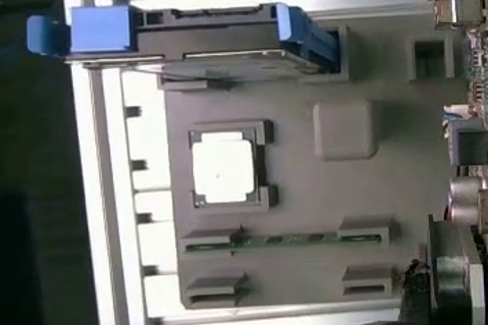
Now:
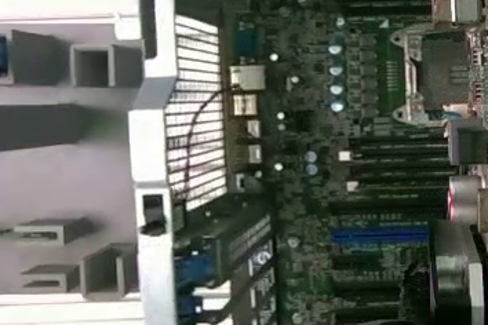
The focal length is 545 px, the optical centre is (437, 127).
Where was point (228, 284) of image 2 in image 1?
out of view
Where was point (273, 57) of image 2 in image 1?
out of view
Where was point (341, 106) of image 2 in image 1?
out of view
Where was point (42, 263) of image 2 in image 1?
[348, 269]
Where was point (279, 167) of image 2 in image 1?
out of view
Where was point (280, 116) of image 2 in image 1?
out of view
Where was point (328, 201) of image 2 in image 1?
out of view
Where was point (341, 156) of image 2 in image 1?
out of view
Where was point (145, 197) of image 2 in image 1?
out of view
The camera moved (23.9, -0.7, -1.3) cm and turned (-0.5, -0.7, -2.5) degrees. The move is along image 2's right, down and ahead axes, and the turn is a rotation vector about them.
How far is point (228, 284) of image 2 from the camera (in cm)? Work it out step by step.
Same point in image 1: out of view, so can't triangulate
Depth ≈ 31.2 cm
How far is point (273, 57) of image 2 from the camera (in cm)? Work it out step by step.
Same point in image 1: out of view, so can't triangulate
Depth ≈ 38.3 cm
